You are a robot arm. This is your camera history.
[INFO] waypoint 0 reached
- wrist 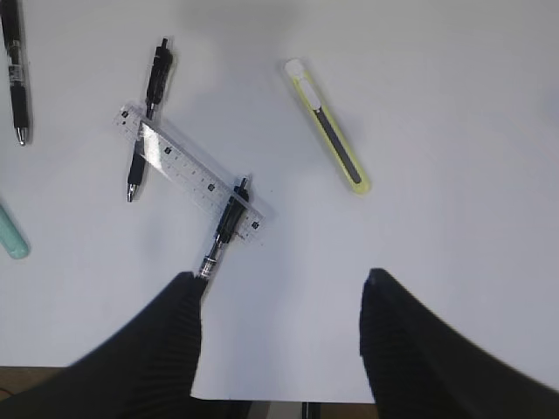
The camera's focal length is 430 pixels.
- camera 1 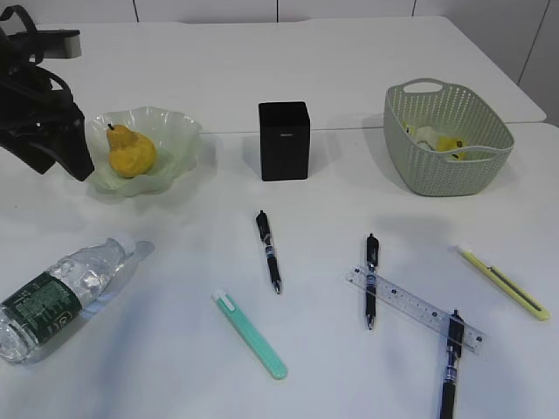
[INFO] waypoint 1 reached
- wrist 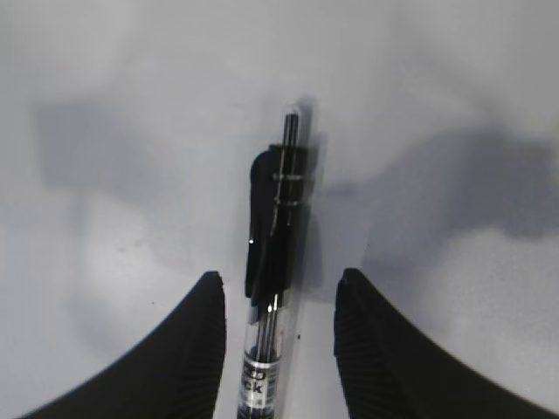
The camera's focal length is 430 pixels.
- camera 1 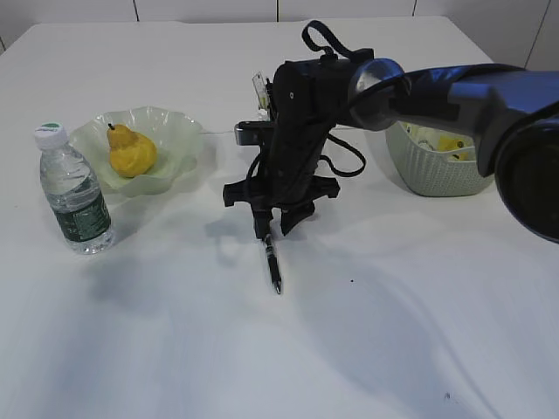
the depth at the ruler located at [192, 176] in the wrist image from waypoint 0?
14.5 in.
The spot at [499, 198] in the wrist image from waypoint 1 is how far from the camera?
4.8 in.
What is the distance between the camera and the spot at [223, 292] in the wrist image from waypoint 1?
4.3 in.
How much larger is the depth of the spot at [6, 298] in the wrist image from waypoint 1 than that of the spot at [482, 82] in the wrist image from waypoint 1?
1.6 in.
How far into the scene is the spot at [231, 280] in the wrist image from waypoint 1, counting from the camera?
5.5 in.
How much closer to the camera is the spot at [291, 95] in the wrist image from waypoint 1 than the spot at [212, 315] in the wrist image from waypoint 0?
9.6 in.
